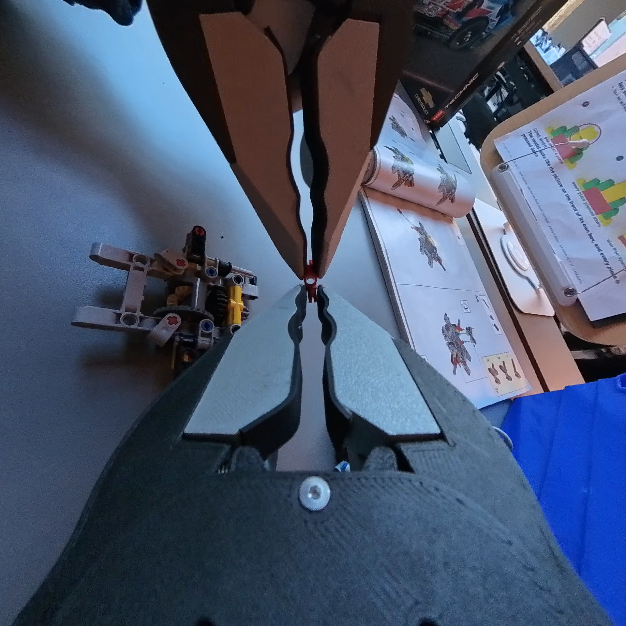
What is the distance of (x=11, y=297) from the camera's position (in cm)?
12.0

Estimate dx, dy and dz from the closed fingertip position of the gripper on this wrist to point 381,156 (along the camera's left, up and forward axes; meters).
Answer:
(-0.073, 0.152, 0.126)

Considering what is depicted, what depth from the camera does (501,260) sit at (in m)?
0.44

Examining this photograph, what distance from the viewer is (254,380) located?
0.257ft

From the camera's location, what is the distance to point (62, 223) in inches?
5.51

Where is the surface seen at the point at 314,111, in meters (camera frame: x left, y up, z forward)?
(-0.001, 0.079, 0.103)

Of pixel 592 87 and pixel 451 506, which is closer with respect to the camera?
pixel 451 506

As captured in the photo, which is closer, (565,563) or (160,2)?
(565,563)

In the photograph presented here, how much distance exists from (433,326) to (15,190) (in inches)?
12.56

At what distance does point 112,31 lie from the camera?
20.1cm

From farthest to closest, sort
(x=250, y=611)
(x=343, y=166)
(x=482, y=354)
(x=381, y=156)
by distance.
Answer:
(x=482, y=354) > (x=381, y=156) > (x=343, y=166) > (x=250, y=611)

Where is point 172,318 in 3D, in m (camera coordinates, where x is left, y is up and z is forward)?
(0.069, -0.003, 0.128)

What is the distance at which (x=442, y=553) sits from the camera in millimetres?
43

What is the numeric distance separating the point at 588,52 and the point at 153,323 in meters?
4.20

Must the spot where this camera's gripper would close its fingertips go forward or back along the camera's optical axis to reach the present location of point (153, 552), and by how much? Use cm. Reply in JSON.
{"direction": "back", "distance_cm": 11.0}

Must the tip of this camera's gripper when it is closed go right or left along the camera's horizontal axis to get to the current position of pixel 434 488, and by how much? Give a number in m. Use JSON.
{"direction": "right", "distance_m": 0.024}

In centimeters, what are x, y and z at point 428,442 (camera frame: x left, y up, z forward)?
(-2.8, -3.1, 6.3)

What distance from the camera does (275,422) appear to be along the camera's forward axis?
0.07 m

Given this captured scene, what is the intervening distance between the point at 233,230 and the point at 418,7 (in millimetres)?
593

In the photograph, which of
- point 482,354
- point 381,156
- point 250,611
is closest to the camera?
point 250,611

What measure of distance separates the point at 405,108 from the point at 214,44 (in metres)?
0.51

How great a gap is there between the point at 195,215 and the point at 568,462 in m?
0.32

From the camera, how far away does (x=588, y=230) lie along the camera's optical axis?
13.05 inches

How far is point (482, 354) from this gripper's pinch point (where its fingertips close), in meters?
0.25

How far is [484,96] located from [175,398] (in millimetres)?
3345

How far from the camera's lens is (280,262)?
20.5 centimetres

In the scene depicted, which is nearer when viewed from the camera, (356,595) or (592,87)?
(356,595)
